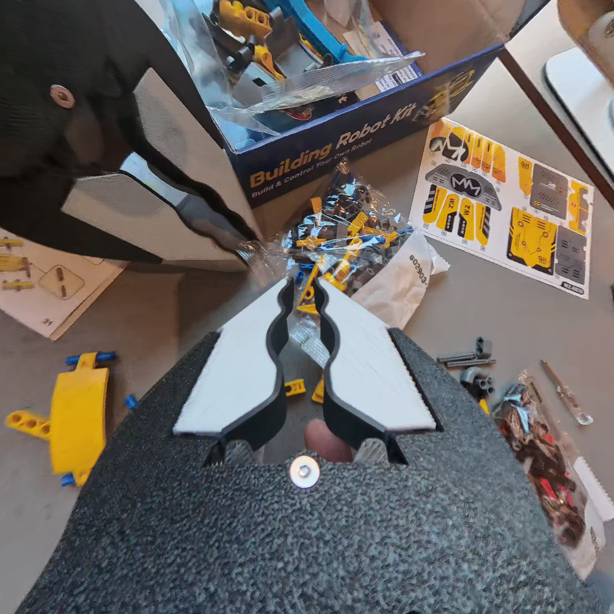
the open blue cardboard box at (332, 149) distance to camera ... 18 cm
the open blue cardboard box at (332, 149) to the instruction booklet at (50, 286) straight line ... 20 cm
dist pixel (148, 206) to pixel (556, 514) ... 32 cm
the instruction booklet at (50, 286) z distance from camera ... 16 cm
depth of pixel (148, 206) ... 11 cm
